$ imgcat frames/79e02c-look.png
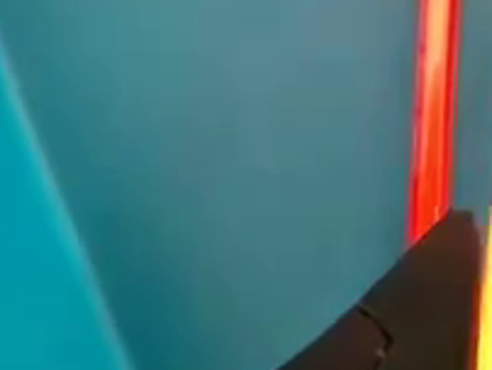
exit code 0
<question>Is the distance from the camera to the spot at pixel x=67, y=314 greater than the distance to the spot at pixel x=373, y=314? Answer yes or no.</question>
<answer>yes</answer>
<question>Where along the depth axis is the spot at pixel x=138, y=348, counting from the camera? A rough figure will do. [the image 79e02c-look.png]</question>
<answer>about 16 cm</answer>
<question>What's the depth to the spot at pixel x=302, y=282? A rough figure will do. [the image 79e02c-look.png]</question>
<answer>about 16 cm</answer>
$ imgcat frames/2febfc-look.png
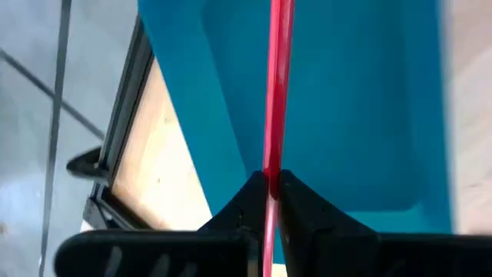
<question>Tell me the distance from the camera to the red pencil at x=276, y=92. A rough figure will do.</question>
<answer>about 8 cm</answer>
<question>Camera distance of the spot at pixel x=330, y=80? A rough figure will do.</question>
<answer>about 21 cm</answer>
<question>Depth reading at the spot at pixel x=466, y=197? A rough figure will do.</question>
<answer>about 20 cm</answer>
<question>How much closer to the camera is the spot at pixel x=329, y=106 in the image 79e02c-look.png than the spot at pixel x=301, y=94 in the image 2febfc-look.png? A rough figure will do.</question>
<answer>7 cm</answer>
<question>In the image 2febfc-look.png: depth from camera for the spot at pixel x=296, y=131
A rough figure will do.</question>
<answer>about 24 cm</answer>
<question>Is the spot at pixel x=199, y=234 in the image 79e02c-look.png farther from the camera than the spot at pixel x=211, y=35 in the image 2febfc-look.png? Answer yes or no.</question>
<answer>no</answer>
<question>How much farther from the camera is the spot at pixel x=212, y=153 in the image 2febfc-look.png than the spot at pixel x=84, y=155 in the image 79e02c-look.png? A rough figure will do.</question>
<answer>6 cm</answer>
